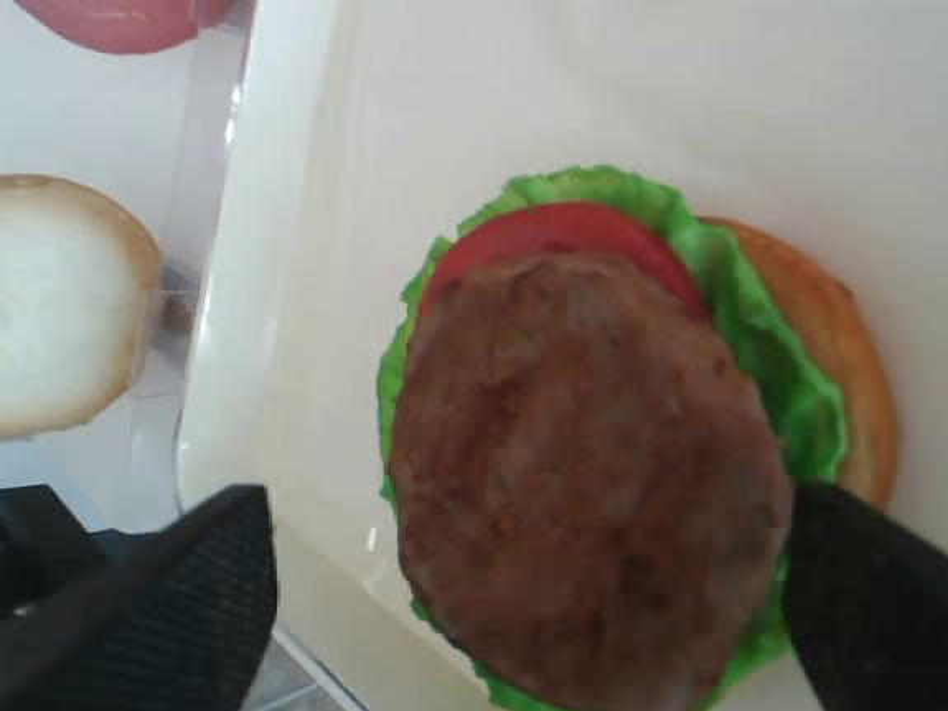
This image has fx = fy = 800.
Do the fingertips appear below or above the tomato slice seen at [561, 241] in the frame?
Below

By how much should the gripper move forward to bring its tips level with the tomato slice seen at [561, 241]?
Approximately 5.7 cm

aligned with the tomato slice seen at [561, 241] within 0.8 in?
No

